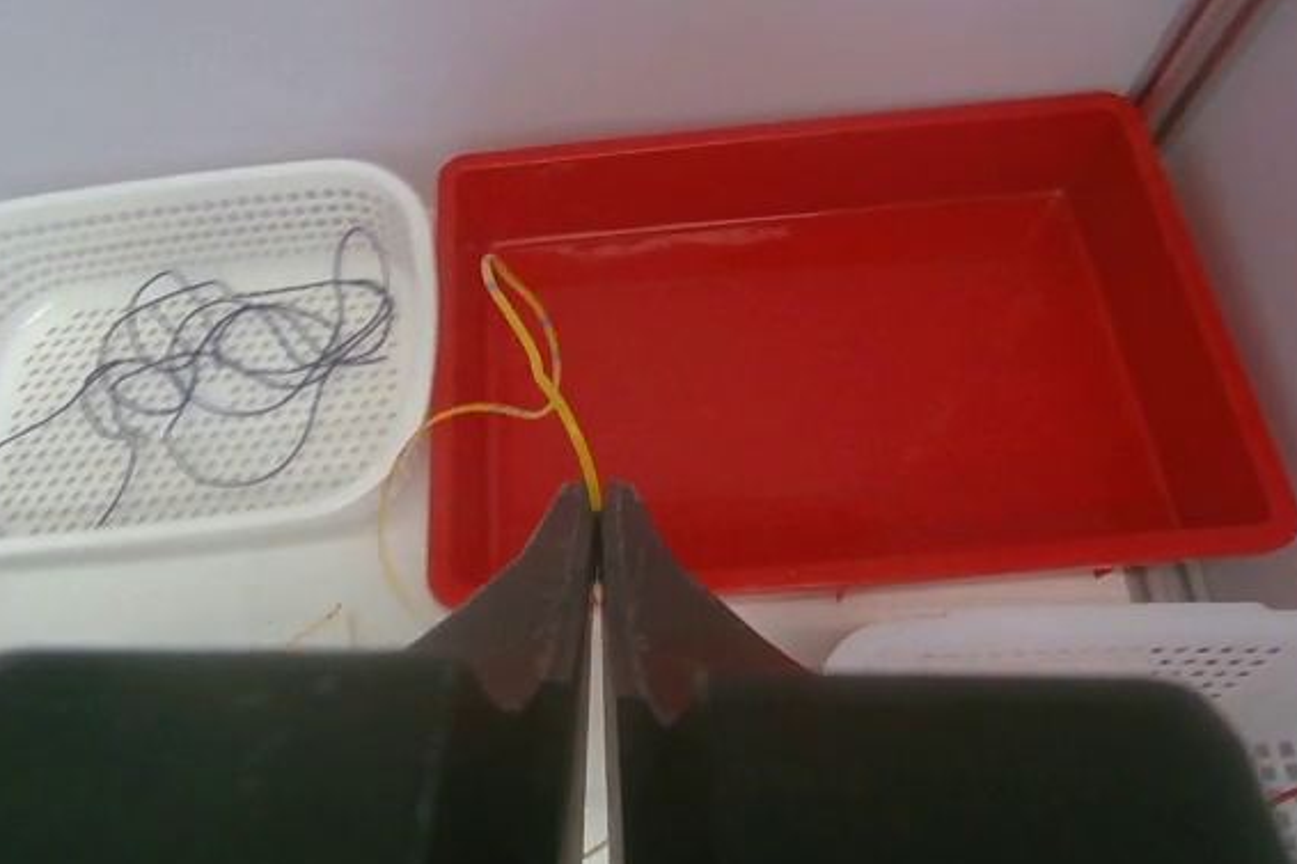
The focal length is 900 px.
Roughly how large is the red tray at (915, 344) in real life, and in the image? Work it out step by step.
True size ≈ 43.3 cm
Edges: (435, 392), (1220, 319)
Size in the image = √((1220 − 435)² + (392 − 319)²) = 788 px
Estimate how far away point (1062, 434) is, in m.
0.53
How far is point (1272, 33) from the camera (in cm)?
46.3
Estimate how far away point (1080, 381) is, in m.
0.55
